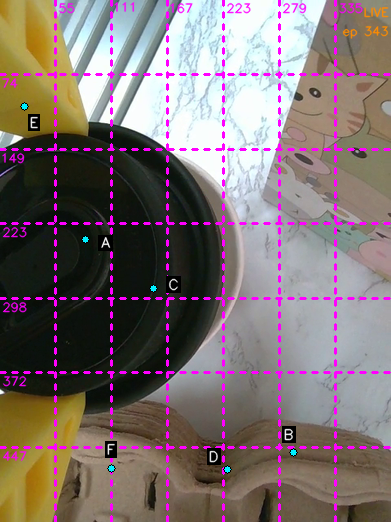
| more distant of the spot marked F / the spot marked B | The spot marked F |
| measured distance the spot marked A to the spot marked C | 2.2 cm |
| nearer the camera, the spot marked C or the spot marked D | The spot marked C |
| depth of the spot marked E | 7.4 cm |
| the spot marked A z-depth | 8.2 cm |
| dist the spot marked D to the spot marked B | 3.3 cm |
